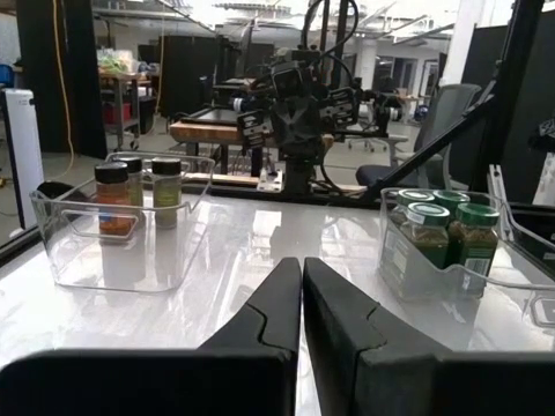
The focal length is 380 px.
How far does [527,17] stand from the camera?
0.652 m

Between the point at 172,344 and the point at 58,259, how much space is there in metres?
0.170

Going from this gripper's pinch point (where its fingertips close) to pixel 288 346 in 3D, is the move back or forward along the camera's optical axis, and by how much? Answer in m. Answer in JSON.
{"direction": "back", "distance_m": 0.051}

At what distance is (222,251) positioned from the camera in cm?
53.5

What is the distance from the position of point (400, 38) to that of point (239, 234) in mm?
4630

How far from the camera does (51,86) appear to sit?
140.67 inches

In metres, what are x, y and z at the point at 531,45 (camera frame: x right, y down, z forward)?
(0.447, -0.286, 0.666)

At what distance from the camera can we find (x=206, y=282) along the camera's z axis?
17.82 inches

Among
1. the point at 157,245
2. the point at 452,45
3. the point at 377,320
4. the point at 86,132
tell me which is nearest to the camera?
the point at 377,320

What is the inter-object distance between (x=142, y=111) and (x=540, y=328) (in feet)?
16.405

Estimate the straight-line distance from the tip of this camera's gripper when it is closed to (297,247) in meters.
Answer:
0.454

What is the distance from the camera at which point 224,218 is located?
65.4cm

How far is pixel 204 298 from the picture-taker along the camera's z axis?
420mm

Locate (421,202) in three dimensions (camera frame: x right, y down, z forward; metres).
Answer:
(0.173, -0.006, 0.455)

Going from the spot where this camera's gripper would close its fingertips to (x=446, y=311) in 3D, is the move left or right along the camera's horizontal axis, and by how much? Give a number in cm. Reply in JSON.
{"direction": "right", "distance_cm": 18.6}

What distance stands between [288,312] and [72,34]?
420.6 cm

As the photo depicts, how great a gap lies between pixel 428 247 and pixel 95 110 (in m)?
3.922

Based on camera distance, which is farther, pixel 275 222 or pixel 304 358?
pixel 275 222

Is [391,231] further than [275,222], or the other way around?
[275,222]

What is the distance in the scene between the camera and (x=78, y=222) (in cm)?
38.4

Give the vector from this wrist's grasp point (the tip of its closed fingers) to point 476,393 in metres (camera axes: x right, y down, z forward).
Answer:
(0.011, -0.002, -0.074)

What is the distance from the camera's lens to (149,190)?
23.51 inches

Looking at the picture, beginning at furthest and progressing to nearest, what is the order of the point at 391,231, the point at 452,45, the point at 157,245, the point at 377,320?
1. the point at 452,45
2. the point at 391,231
3. the point at 157,245
4. the point at 377,320

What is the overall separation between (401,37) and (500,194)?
4.390 m

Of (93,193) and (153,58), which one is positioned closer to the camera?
(93,193)

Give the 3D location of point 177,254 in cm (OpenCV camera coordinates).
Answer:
(-12.0, 5.6, 44.6)

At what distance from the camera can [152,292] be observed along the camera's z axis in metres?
0.422
